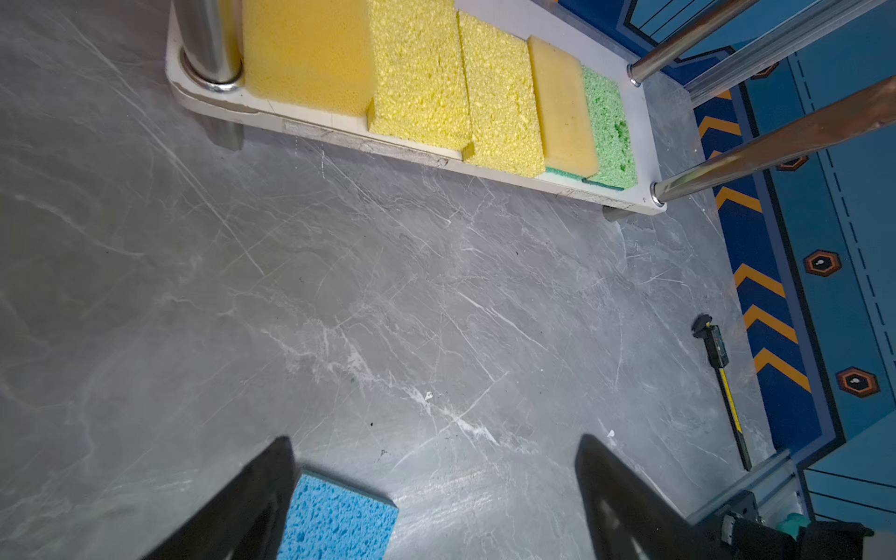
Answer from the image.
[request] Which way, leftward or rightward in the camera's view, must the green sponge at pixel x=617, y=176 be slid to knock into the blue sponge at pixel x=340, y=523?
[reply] leftward
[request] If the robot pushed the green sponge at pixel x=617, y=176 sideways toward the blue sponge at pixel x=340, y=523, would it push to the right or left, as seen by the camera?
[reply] left
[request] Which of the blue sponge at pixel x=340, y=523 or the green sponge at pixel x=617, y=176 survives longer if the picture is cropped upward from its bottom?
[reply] the green sponge
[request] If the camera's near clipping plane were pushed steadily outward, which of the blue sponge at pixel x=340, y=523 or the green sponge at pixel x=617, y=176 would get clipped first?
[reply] the blue sponge
